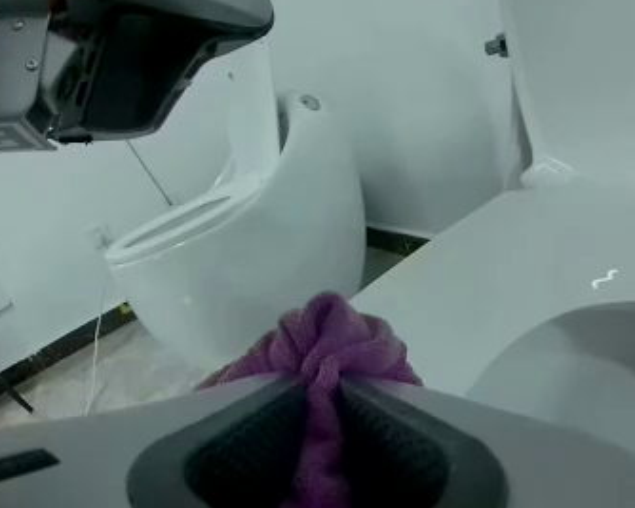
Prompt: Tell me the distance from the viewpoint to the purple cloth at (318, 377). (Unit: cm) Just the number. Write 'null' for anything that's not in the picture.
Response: 10.5

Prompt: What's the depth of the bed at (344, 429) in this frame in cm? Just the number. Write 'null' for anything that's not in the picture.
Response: null

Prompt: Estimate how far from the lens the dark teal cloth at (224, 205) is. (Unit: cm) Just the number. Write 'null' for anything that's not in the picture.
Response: null

